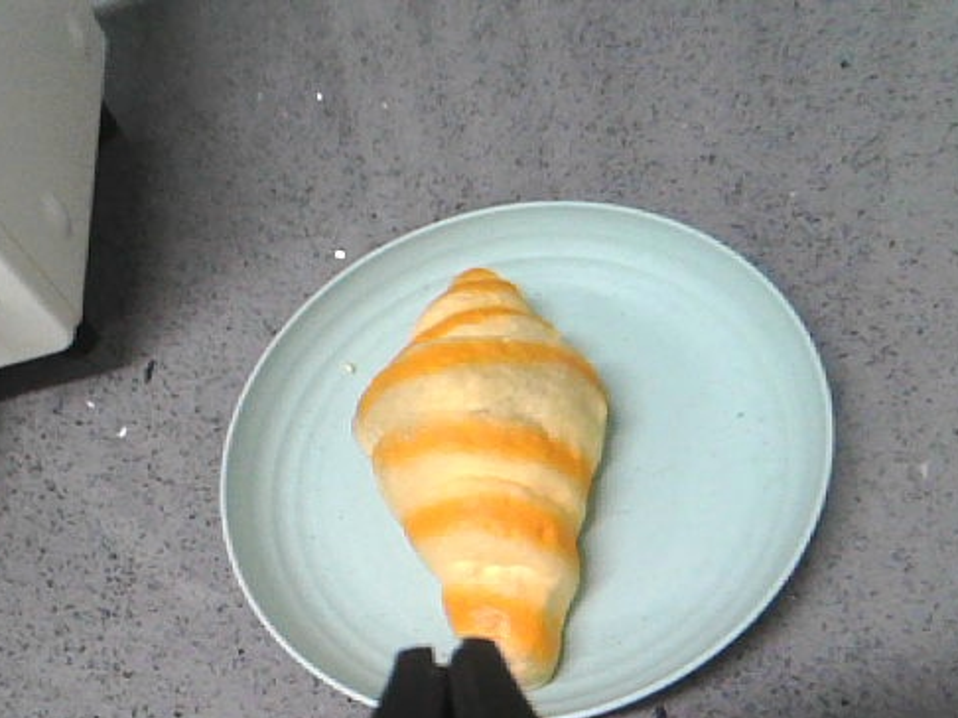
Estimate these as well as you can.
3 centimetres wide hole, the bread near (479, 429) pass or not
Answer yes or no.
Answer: No
